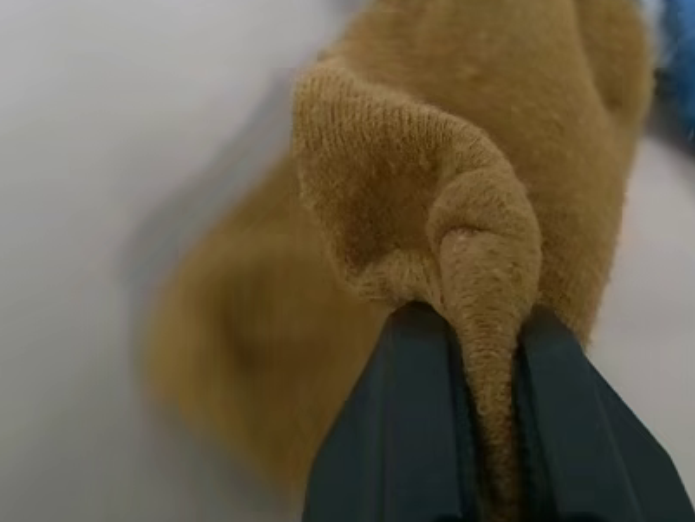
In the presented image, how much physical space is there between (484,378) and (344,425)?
0.016m

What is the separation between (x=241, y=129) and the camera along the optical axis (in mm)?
185

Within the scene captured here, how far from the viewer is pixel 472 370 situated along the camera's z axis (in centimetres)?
7.2

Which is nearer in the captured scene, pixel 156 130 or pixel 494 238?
pixel 494 238

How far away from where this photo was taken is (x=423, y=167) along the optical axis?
10.0cm

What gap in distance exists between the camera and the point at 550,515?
0.194 feet

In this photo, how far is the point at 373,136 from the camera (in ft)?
0.339

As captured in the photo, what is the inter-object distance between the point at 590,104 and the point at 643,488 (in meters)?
0.083

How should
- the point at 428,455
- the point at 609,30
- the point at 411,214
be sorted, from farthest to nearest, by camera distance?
the point at 609,30 → the point at 411,214 → the point at 428,455

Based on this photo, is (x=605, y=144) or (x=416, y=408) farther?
(x=605, y=144)

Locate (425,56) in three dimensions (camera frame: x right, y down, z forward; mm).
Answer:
(15, -39, 128)

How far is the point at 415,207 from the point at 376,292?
14mm

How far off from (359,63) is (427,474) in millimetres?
88

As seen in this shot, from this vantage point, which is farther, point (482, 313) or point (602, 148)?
point (602, 148)

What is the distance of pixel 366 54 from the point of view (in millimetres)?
133

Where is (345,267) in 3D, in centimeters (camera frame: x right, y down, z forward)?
(0.0, 0.1, 10.5)

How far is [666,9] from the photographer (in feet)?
0.881

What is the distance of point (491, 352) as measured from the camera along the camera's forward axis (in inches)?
2.84

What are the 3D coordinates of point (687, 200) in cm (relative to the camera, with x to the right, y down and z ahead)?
(11.6, -2.1, 22.3)

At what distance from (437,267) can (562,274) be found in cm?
2.6

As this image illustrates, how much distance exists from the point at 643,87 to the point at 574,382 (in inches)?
3.99

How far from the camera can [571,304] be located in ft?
0.332

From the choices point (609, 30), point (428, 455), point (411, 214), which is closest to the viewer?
point (428, 455)
